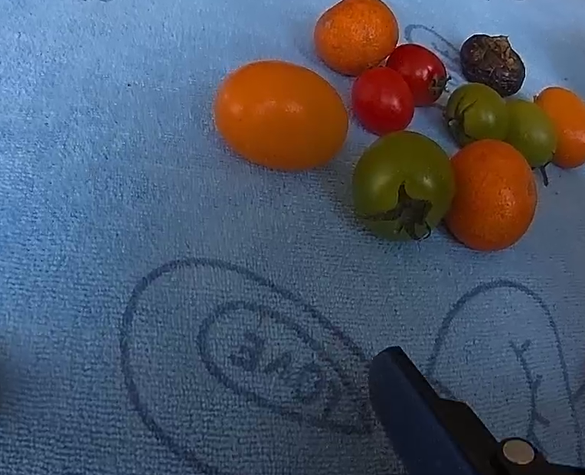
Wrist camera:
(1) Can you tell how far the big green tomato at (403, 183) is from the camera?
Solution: Estimated at 5.4 in.
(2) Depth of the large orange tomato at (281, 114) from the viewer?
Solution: About 5.5 in from the camera.
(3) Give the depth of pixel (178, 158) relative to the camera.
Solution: 6.0 in, roughly.
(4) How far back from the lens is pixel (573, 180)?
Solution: Close to 8.4 in.
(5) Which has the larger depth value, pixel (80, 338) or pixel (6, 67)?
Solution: Looks like pixel (6, 67).
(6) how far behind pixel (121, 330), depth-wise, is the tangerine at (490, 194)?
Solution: The tangerine at (490, 194) is farther by 1.2 in.
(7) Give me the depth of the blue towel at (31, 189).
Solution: I'd estimate 5.1 in.
